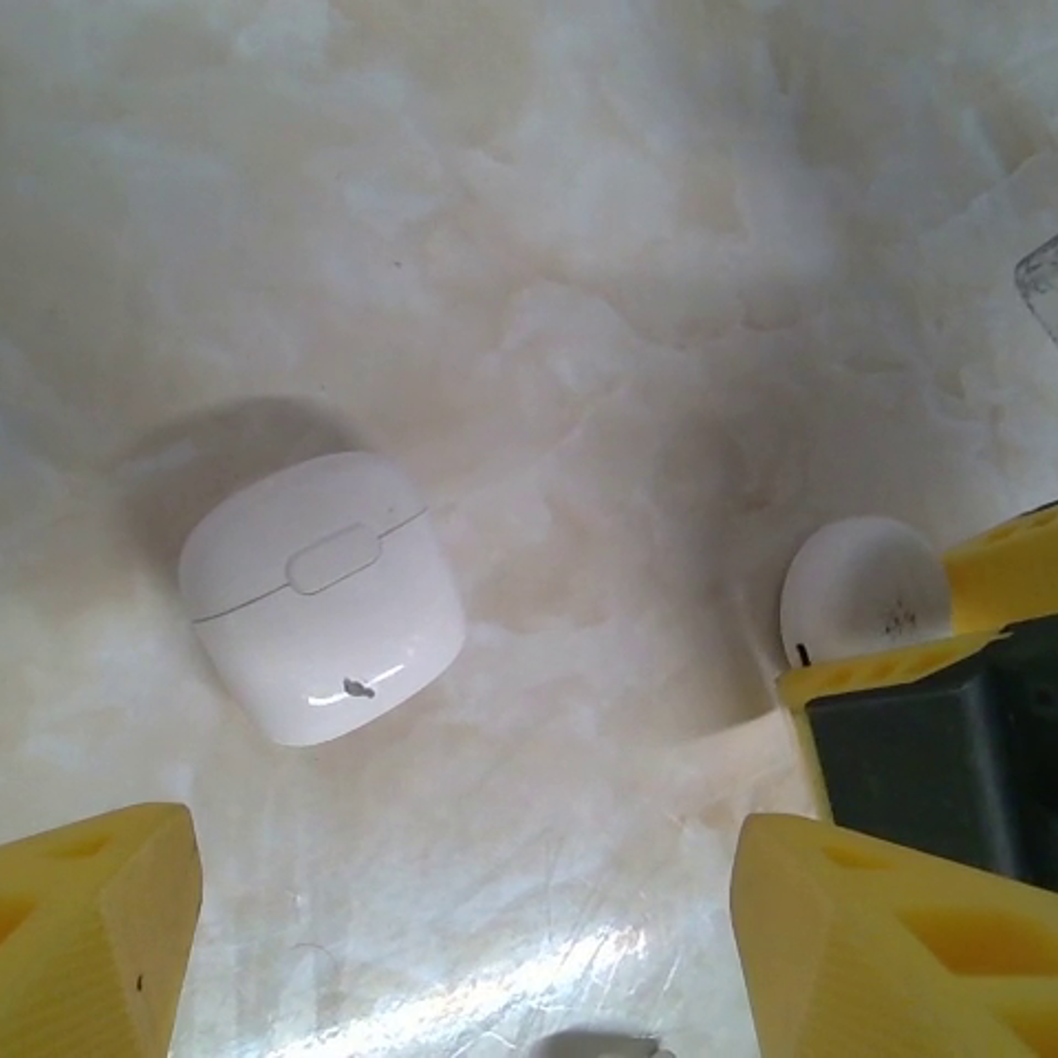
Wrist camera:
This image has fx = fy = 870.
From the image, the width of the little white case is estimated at 43 mm.
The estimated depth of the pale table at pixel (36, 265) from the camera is 143 mm.
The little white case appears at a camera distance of 142 mm.
